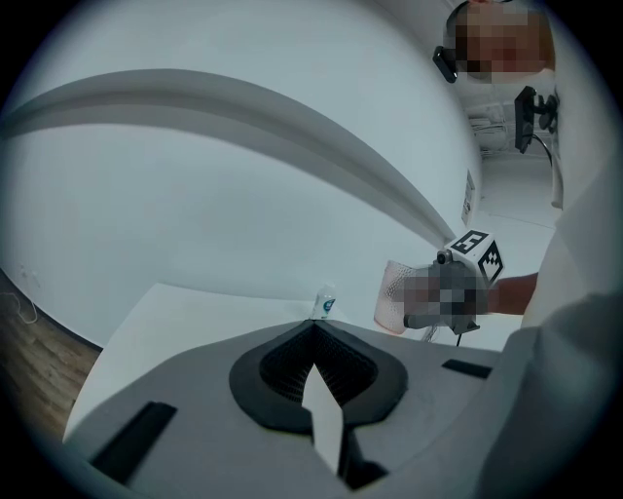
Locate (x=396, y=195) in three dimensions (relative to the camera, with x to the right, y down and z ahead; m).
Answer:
(0.520, -0.334, 0.804)

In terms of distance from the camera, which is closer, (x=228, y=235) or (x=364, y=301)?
(x=228, y=235)

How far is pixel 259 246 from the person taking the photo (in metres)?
0.569

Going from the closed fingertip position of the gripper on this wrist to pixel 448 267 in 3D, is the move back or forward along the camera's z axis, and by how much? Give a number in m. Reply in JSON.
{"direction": "forward", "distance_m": 0.071}

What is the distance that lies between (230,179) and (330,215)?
17.34 inches

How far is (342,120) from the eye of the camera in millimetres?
408

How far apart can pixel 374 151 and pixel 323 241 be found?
443mm

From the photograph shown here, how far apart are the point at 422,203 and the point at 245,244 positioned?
101.1 cm

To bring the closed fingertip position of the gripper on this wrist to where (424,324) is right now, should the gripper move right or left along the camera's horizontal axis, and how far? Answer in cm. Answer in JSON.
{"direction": "right", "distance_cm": 13.3}

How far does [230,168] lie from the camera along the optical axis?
45.5 centimetres

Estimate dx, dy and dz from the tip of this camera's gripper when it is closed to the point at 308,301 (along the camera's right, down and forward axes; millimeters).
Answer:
(-28, 200, 581)

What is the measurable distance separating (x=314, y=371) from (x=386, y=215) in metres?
0.837

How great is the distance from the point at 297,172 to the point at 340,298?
691 millimetres

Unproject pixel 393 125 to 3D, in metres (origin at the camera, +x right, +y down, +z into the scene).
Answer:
(0.370, -0.566, 0.498)

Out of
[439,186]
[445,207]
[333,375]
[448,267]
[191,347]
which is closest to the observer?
[333,375]

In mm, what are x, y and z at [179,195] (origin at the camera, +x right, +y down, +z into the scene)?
(-477, -195, 405)

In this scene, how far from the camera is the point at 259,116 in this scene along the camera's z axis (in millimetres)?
435

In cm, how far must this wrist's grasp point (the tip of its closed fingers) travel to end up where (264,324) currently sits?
42.7

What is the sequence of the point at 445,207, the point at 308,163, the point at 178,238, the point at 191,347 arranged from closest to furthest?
the point at 191,347 < the point at 178,238 < the point at 308,163 < the point at 445,207

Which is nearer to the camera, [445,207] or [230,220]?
[230,220]

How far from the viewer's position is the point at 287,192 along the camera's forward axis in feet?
1.842

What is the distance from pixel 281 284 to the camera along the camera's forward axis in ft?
2.130

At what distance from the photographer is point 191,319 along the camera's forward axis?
0.339m

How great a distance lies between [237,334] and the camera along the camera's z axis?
1.196ft

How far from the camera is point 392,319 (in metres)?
0.173

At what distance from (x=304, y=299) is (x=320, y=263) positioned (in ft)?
0.664

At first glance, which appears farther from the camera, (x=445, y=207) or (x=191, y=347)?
(x=445, y=207)
